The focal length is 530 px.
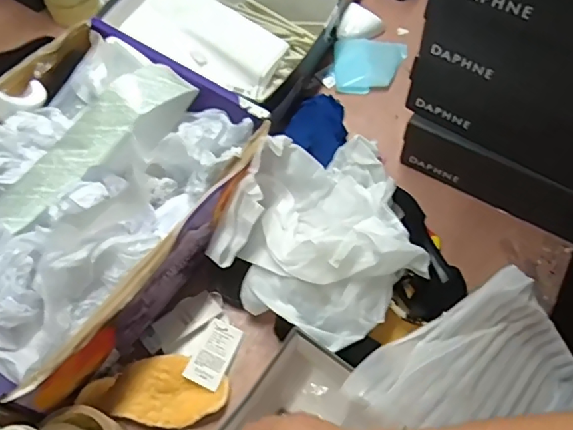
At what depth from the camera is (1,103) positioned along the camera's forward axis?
63.2 centimetres

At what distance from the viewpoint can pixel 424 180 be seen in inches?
29.73

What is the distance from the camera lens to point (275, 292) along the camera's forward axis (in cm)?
60.6

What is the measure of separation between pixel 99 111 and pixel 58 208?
11.5 centimetres

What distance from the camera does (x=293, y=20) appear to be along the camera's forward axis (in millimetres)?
866

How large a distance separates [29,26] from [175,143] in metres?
0.517

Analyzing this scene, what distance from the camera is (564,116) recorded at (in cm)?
56.0

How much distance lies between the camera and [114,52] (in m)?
0.640

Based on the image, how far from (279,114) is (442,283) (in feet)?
1.143

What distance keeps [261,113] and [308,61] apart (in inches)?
9.43

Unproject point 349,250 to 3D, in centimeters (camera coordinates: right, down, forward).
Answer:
(6.6, 3.7, 55.6)

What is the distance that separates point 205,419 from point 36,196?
0.313 meters

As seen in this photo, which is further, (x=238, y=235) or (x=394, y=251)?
(x=238, y=235)

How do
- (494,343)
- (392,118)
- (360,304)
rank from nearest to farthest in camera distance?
(494,343), (360,304), (392,118)

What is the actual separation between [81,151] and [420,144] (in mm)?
430

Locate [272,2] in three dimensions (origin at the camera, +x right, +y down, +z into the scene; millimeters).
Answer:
(-23, -350, 873)

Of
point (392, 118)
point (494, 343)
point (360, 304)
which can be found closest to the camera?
point (494, 343)

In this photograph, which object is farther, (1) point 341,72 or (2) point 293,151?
(1) point 341,72

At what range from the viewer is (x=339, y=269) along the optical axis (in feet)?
1.885

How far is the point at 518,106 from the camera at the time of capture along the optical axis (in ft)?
1.911

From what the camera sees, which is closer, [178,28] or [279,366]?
[279,366]

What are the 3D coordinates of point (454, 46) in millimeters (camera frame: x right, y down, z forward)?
(180, -181, 567)

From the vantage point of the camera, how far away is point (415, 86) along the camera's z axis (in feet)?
2.144
